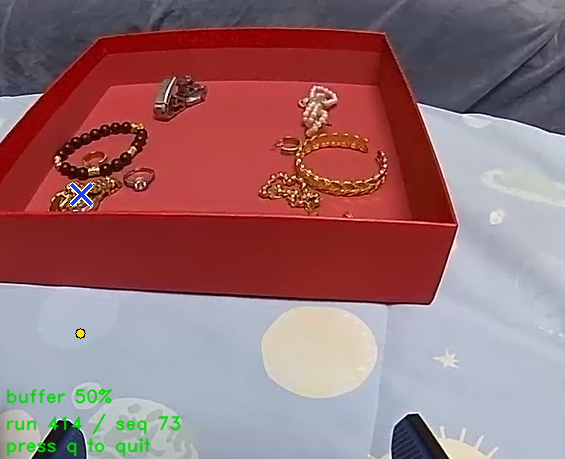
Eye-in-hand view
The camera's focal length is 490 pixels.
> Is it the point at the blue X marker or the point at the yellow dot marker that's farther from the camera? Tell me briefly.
The point at the blue X marker is the more distant one.
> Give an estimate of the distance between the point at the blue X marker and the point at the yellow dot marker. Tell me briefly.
Roughly 9.8 cm.
